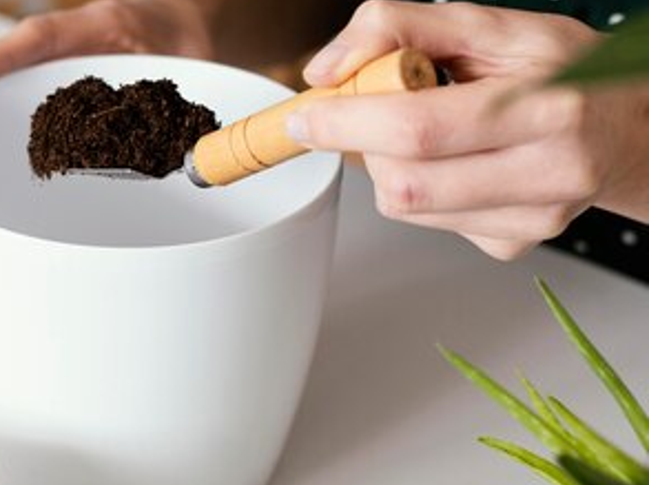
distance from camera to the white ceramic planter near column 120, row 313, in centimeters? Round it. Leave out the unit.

101

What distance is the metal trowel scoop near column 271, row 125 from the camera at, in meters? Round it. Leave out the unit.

1.04

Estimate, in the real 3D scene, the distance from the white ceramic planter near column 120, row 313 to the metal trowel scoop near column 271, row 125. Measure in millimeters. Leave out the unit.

92

